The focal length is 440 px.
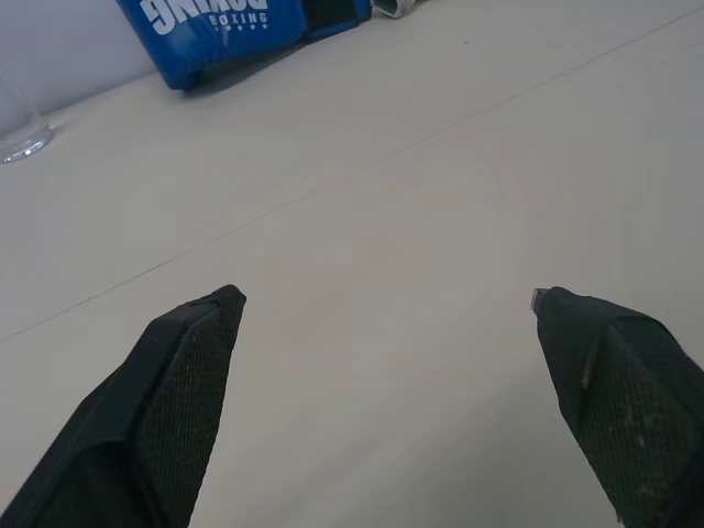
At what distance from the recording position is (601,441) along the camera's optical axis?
7.3 centimetres

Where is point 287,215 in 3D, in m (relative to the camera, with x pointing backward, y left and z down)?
(-0.296, 0.044, -0.034)

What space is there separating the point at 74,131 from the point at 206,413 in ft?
1.751

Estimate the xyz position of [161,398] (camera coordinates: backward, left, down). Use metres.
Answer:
(-0.062, 0.028, 0.019)

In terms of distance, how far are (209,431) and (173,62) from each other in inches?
17.91

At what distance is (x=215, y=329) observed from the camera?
0.085 metres

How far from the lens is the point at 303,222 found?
286 millimetres

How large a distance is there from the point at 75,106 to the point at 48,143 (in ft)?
0.279

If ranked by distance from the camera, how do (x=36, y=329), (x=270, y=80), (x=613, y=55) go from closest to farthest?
(x=36, y=329) < (x=613, y=55) < (x=270, y=80)

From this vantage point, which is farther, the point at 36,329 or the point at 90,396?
the point at 36,329

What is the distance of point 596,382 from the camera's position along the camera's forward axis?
0.074 meters

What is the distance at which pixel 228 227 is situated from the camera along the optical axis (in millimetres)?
301

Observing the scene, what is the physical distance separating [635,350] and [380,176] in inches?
9.87

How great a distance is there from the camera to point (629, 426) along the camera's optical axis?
0.217ft

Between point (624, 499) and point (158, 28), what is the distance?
1.640ft

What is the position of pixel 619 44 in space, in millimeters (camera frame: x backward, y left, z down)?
(-355, -222, -184)

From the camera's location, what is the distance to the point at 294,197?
0.308 m

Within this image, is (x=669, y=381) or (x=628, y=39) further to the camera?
(x=628, y=39)

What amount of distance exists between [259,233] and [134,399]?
0.235 meters

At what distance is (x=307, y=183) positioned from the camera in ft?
1.038

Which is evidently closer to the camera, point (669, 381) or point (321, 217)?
point (669, 381)

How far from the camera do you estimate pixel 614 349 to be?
0.226ft

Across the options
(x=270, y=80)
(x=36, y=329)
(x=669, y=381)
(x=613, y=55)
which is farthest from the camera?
(x=270, y=80)
